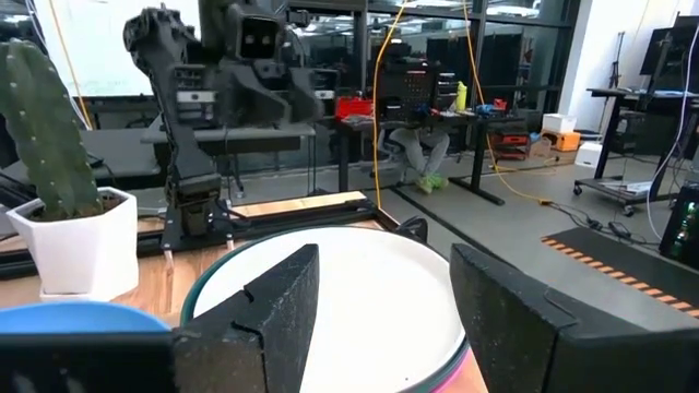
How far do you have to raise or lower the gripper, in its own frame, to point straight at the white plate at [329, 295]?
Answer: down: 0.123 m
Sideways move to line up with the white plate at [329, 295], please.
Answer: left: 0.034 m
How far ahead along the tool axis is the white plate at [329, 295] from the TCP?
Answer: 0.150 m
